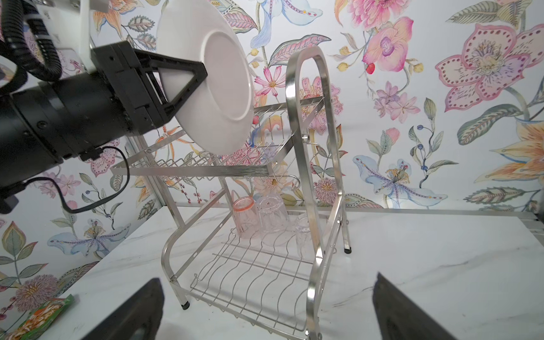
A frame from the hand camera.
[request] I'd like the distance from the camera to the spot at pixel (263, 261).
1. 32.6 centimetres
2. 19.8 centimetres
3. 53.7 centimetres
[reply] 3
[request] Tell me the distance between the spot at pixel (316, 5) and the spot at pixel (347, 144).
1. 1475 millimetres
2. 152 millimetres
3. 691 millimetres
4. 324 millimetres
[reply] 4
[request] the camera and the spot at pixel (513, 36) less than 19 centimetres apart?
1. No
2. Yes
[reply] 1
